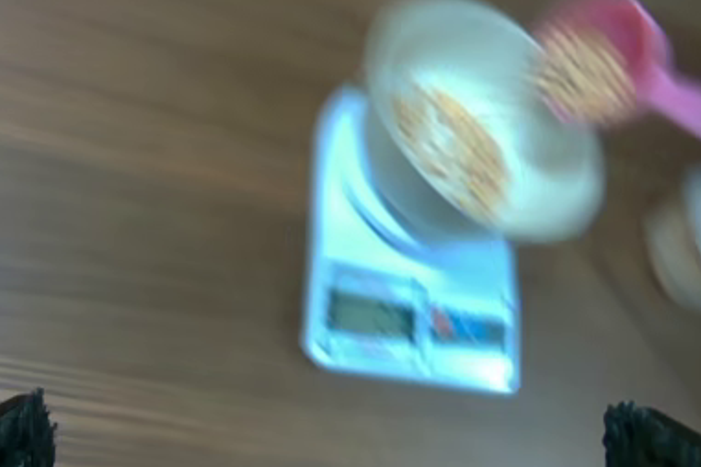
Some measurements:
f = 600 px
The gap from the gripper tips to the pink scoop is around thirteen inches.
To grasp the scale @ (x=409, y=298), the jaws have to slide right.
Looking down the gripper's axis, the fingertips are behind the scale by ten inches.
